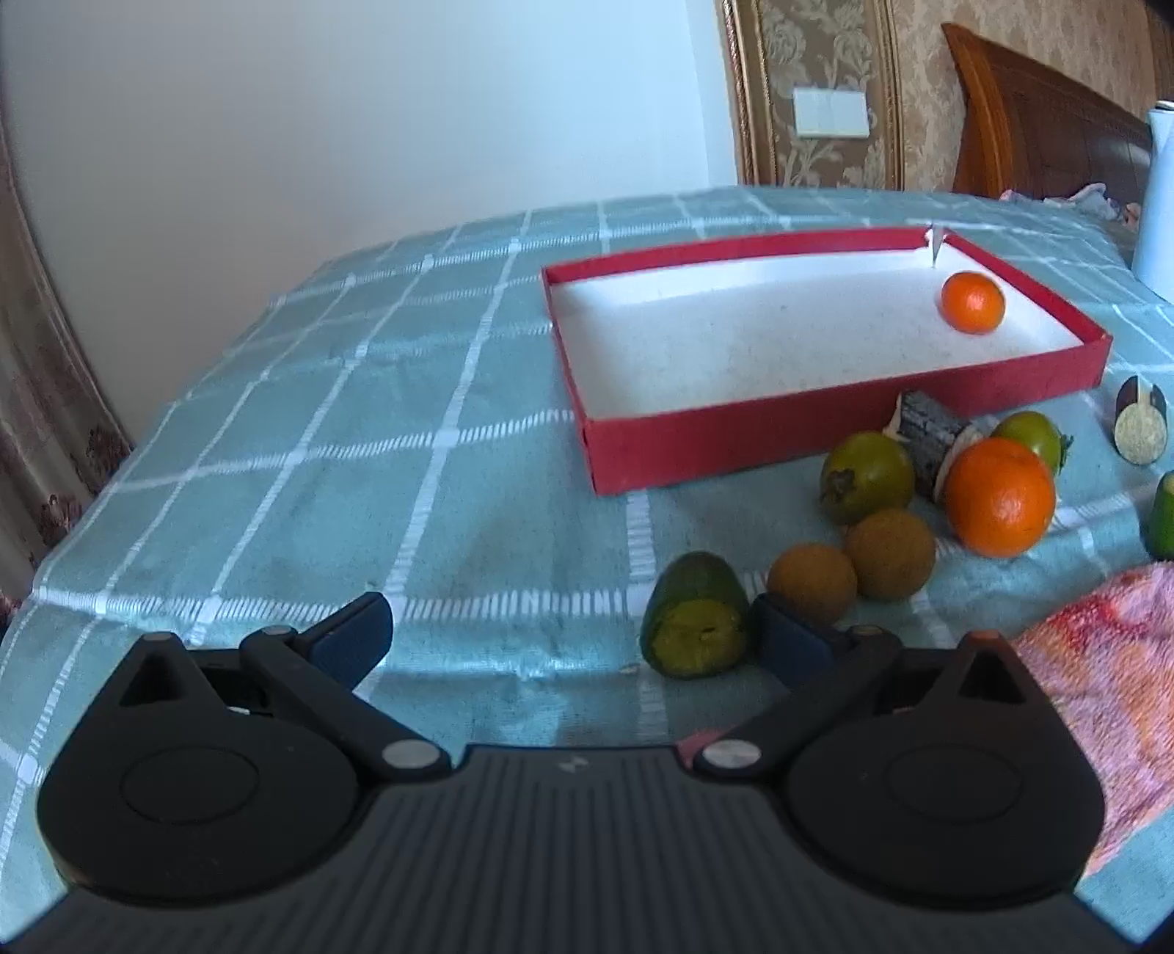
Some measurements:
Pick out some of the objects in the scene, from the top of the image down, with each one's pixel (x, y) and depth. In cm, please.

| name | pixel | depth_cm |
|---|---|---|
| white light switch | [819, 113] | 72.8 |
| red cardboard box | [679, 363] | 27.1 |
| green cucumber piece | [693, 625] | 12.9 |

